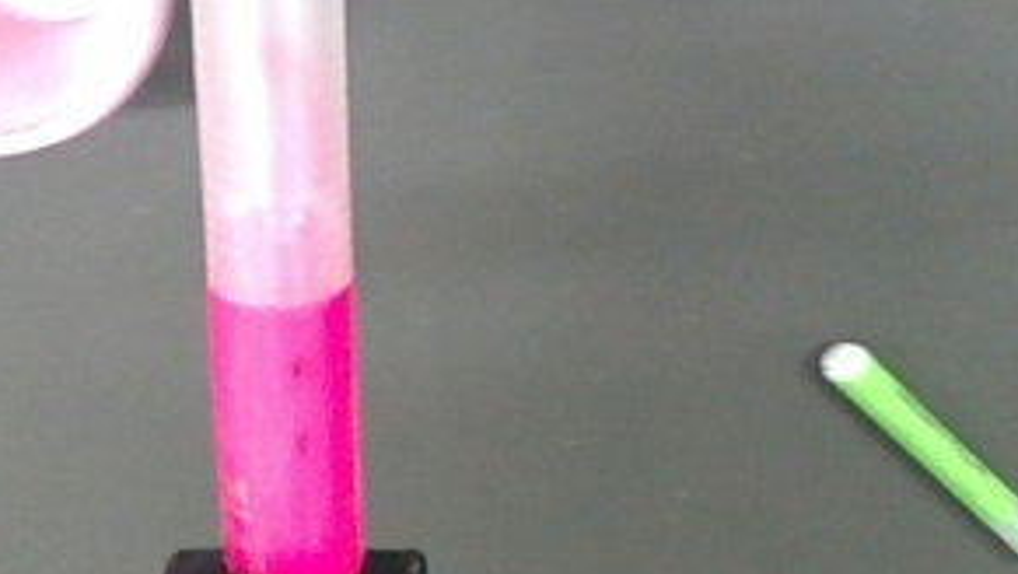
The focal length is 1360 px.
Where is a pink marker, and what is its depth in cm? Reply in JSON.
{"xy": [271, 1], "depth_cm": 13.6}
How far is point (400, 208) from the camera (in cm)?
44.7
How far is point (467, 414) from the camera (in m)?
0.480
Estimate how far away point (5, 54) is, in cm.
38.0
